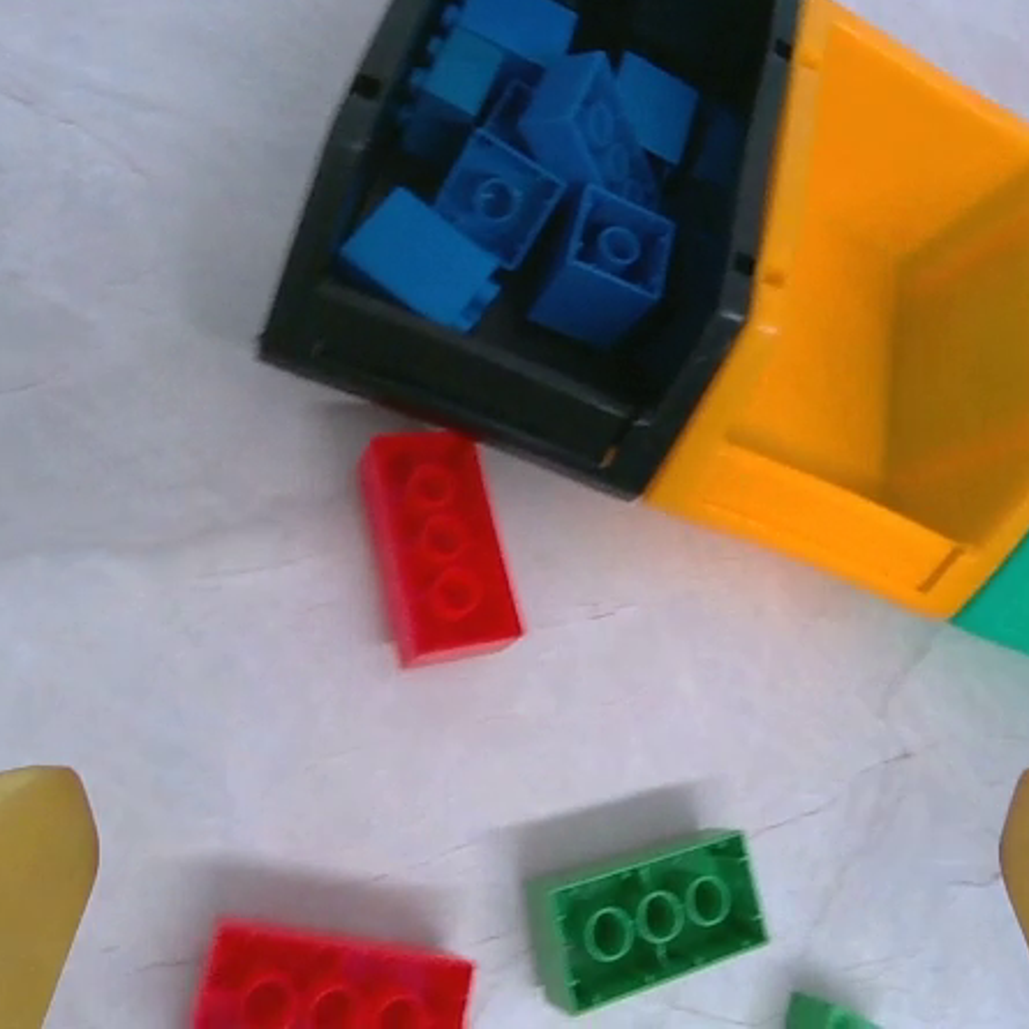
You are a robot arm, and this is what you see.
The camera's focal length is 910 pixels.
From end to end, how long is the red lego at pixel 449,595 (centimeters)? About 6.5 cm
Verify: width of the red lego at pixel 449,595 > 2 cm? Yes
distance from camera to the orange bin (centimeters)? About 36.1 cm
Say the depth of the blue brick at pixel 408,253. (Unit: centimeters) About 26.8 cm
